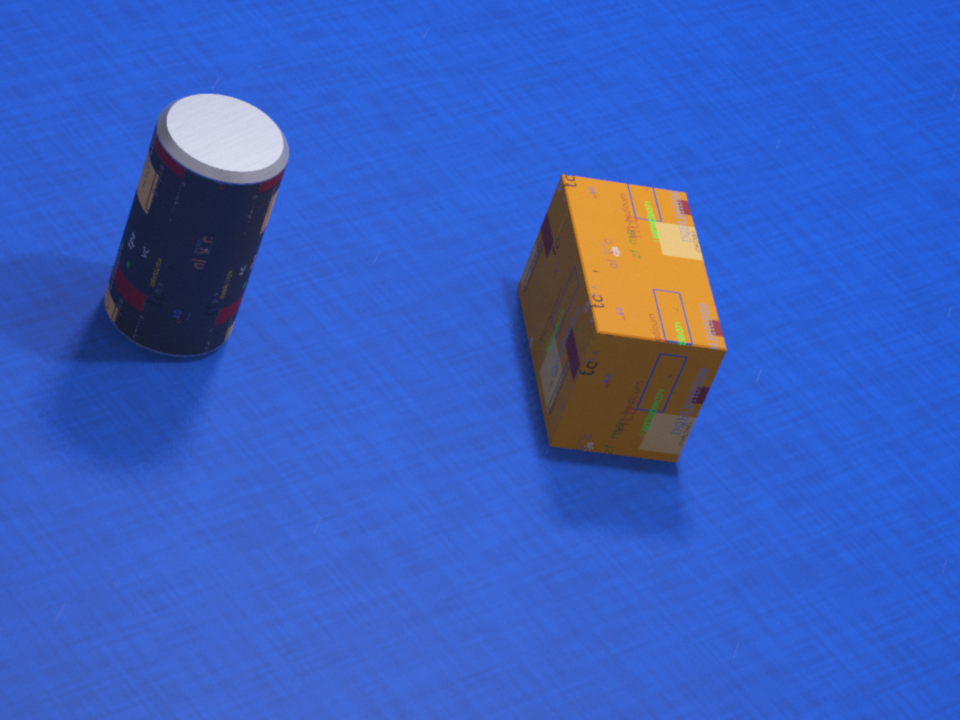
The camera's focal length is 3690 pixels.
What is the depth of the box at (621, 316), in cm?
192.9
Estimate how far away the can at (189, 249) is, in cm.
185.2
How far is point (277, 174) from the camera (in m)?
1.775
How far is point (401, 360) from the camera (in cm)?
188.6
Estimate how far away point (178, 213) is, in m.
1.775
